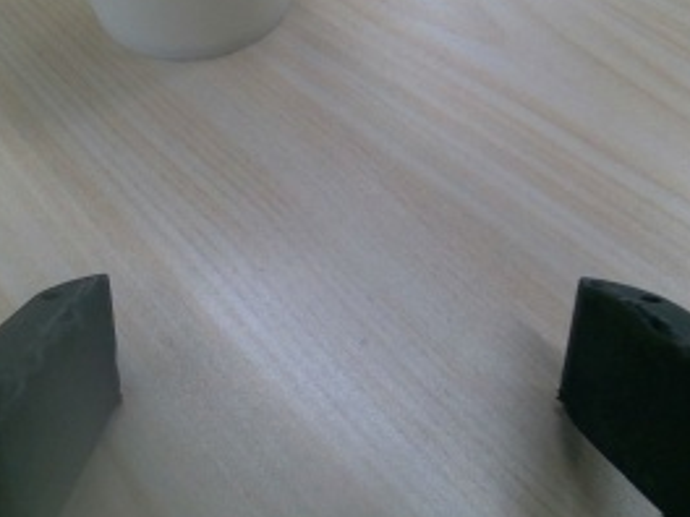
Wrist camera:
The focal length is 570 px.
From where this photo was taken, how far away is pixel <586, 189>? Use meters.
It's about 0.139 meters away.
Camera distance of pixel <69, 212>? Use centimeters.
I'd estimate 12.3 centimeters.
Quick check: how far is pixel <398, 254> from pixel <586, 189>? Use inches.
About 1.9 inches, straight-line.
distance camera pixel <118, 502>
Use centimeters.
About 9.4 centimeters.
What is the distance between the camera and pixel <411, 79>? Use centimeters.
Pixel <411, 79> sits about 15.3 centimeters away.
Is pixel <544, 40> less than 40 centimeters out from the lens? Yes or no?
yes
